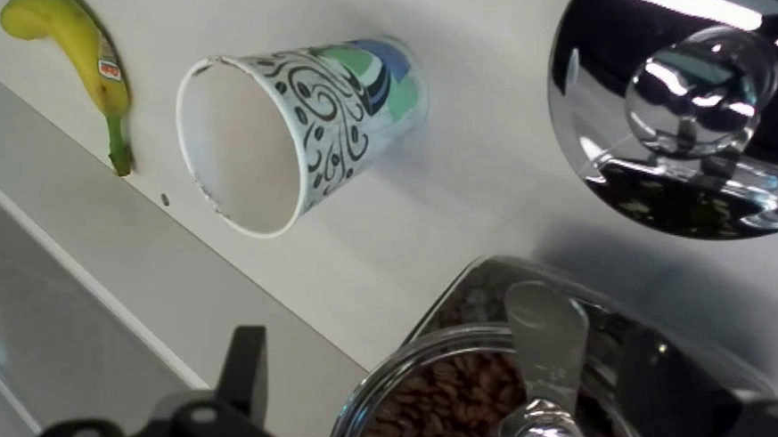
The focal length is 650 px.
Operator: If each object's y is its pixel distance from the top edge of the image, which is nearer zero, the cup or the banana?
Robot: the banana
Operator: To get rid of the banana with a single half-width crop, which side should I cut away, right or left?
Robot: left
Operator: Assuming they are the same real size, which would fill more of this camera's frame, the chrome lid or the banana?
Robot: the chrome lid
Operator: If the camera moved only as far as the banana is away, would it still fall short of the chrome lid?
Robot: no
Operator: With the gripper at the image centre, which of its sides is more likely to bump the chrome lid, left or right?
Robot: right
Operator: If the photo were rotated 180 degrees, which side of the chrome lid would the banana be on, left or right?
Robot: right
